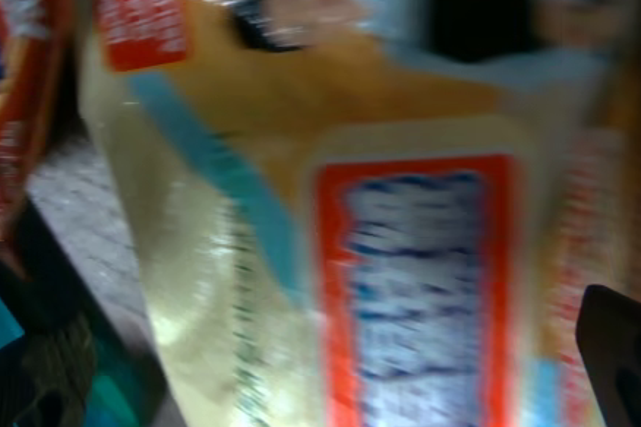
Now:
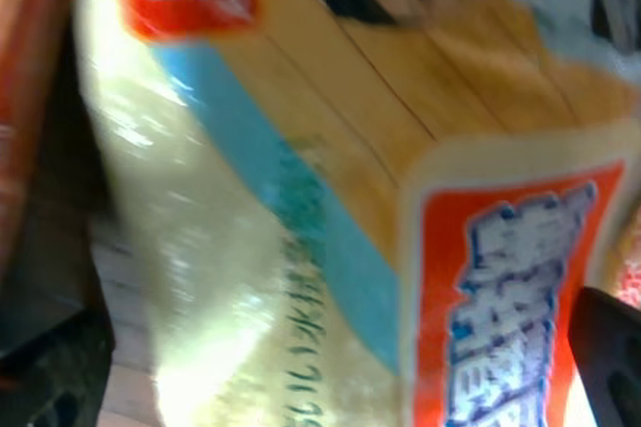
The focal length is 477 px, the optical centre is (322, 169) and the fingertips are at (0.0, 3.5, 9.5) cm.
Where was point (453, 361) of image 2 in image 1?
[357, 316]
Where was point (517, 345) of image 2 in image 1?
[433, 323]
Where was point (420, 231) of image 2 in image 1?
[313, 197]
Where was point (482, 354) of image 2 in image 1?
[389, 320]
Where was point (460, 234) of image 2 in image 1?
[342, 200]
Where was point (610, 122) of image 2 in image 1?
[468, 118]
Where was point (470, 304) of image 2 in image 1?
[363, 266]
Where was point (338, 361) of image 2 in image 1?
[263, 297]
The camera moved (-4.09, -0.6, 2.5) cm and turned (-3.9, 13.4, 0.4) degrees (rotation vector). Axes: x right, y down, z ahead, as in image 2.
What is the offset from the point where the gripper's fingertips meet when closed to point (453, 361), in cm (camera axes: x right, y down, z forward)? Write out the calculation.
Same point in image 1: (357, 316)
Lens distortion: small
Corrected for the turn = (357, 316) rotated by (3.9, -13.4, -0.4) degrees = (246, 282)
Shift in x = 246 - 453 = -207 px
Pixels from centre = 246 - 322 = -76 px
Depth = (focal length * move right - pixels from centre * move ahead) / shift = (477 * (-4.09) - (-76) * 2.5) / (-207) = (-1950.93 - (-190)) / (-207) = -1760.93 / (-207) = 8.5 cm
Right of the camera = (x - centre x) * depth / focal length = (453 - 322) * 8.5 / 477 = 2.3 cm
Down from the camera = (y - centre y) * depth / focal length = (361 - 169) * 8.5 / 477 = 3.4 cm
Offset = (right, down, depth) - fingertips = (2.3, 3.4, 8.5) - (0.0, 3.5, 9.5) = (2.3, -0.1, -1.0) cm
Between the fingers? maybe
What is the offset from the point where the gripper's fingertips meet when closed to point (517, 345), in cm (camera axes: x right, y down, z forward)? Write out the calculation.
Same point in image 1: (433, 323)
Lens distortion: small
Corrected for the turn = (433, 323) rotated by (3.9, -13.4, -0.4) degrees = (319, 284)
Shift in x = 319 - 517 = -198 px
Pixels from centre = 319 - 322 = -3 px
Depth = (focal length * move right - pixels from centre * move ahead) / shift = (477 * (-4.09) - (-3) * 2.5) / (-198) = (-1950.93 - (-7.5)) / (-198) = -1943.43 / (-198) = 9.8 cm
Right of the camera = (x - centre x) * depth / focal length = (517 - 322) * 9.8 / 477 = 4.0 cm
Down from the camera = (y - centre y) * depth / focal length = (345 - 169) * 9.8 / 477 = 3.6 cm
Offset = (right, down, depth) - fingertips = (4.0, 3.6, 9.8) - (0.0, 3.5, 9.5) = (4.0, 0.1, 0.3) cm
Between the fingers? maybe
